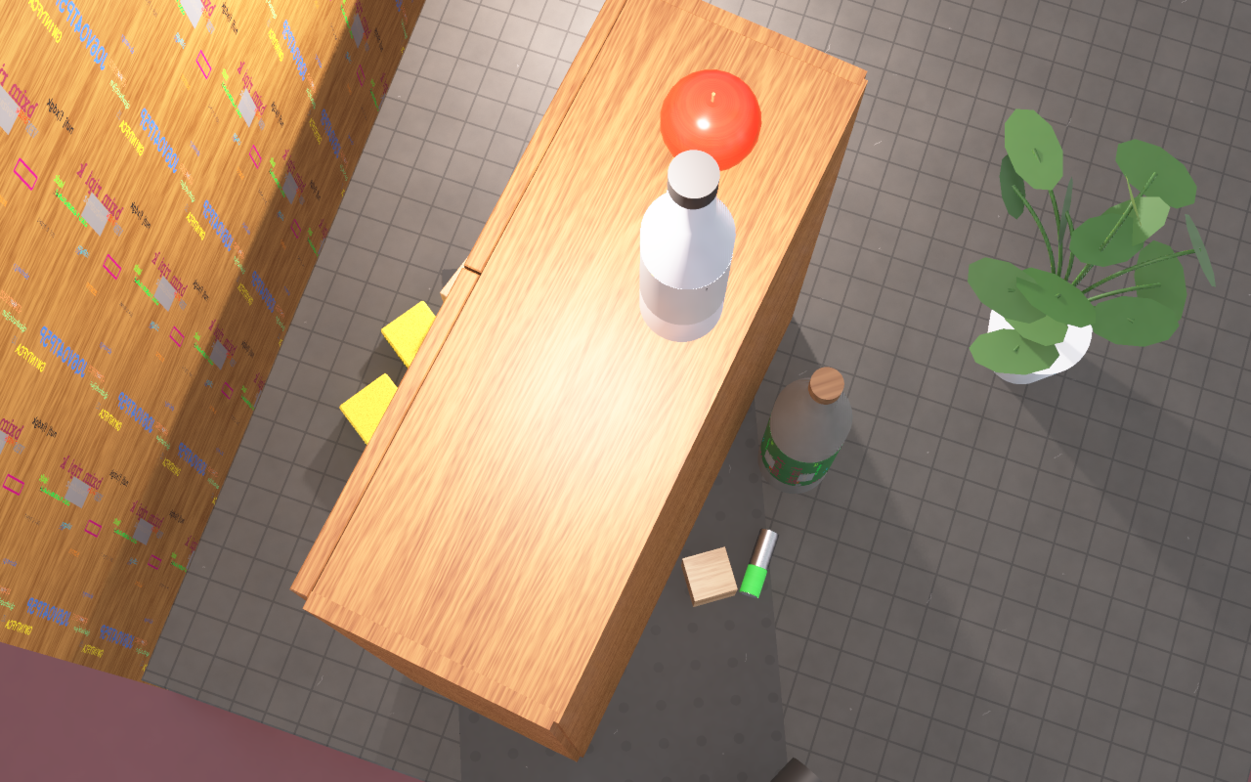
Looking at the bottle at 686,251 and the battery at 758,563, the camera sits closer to the bottle.
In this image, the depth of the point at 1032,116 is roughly 1.49 m.
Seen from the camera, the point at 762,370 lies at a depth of 1.62 m.
